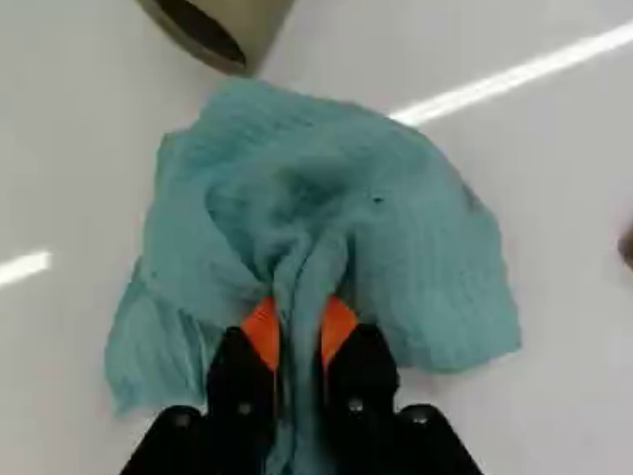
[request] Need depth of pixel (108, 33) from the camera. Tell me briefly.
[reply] Approximately 9.9 inches.
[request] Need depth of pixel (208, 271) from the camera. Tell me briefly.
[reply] Approximately 6.3 inches.
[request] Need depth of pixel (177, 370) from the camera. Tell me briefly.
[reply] Approximately 7.6 inches.
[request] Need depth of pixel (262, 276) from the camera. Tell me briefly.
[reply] Approximately 6.3 inches.
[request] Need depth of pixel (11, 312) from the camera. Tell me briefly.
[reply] Approximately 8.3 inches.
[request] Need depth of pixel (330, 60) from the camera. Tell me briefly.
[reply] Approximately 9.9 inches.
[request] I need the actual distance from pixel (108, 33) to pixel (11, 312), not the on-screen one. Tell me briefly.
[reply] Estimated: 7.0 inches.
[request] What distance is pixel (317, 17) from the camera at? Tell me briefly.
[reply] The camera is 10.2 inches from pixel (317, 17).
